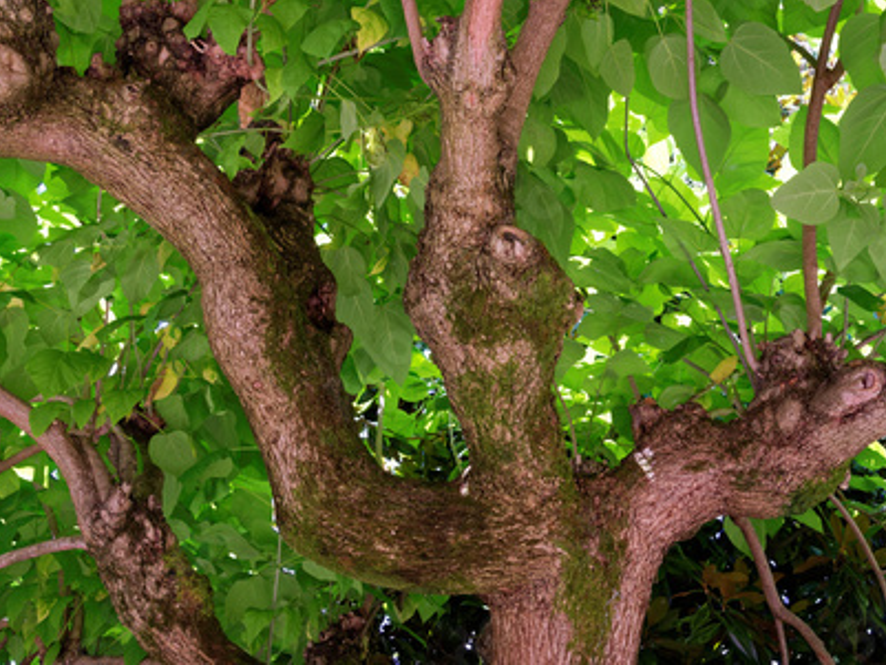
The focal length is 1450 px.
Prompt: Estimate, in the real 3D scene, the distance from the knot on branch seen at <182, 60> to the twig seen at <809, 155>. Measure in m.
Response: 1.10m

